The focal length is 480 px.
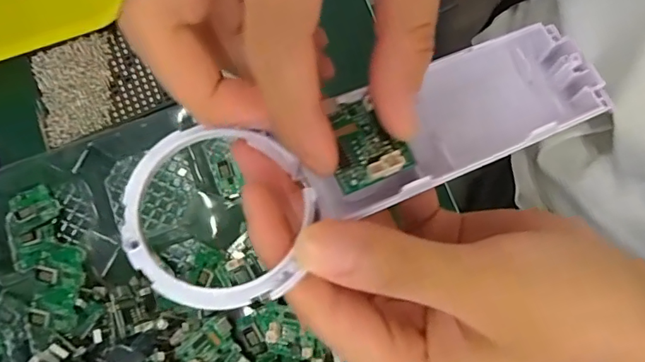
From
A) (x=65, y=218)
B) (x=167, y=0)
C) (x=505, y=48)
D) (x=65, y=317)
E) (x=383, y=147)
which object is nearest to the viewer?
(x=167, y=0)

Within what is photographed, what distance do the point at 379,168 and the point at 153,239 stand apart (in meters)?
0.246

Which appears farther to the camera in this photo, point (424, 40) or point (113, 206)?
point (113, 206)

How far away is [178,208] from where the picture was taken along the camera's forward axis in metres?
0.357

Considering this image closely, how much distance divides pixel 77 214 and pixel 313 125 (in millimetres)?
290

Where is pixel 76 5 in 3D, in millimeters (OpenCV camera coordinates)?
(-272, -194, 526)

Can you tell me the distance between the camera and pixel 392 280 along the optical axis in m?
0.139

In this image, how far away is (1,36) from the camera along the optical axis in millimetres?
507

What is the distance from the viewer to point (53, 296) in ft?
1.026

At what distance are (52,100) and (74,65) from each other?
0.104ft

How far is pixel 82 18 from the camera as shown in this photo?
53.5 cm

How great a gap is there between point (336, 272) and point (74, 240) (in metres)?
0.286

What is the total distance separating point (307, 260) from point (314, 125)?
3.9cm

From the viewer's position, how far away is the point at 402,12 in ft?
0.477

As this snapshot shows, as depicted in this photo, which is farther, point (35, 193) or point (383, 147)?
point (35, 193)

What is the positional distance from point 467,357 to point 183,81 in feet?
0.400

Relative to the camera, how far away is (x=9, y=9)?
497 mm

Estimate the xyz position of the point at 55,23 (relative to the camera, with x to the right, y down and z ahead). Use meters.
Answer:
(-0.295, -0.175, 0.526)

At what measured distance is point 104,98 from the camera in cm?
36.5

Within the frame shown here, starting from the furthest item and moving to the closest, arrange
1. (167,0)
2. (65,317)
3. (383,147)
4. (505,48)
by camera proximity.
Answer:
(65,317), (505,48), (383,147), (167,0)

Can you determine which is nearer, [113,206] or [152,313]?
[152,313]

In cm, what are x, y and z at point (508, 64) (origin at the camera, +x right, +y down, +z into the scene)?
(7.1, -4.4, 18.1)

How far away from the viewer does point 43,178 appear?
364 mm
